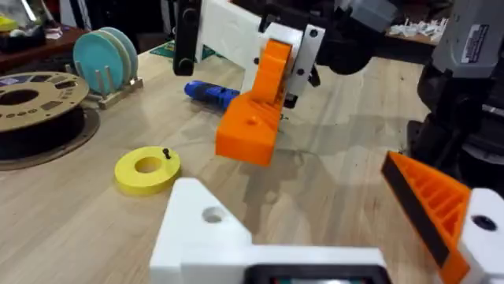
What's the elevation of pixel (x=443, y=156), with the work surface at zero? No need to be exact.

4 centimeters.

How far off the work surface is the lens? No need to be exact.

28 centimeters.

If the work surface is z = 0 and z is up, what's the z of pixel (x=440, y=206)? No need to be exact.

17 centimeters.

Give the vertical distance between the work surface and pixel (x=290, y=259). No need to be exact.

21 centimeters.

